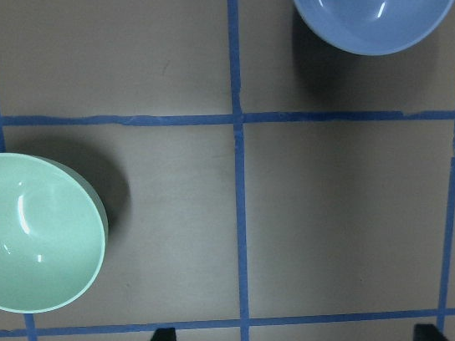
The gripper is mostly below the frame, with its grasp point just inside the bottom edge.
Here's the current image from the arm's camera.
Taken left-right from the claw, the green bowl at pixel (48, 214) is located 24 cm to the left.
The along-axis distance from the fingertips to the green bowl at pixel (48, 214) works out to 24 cm.
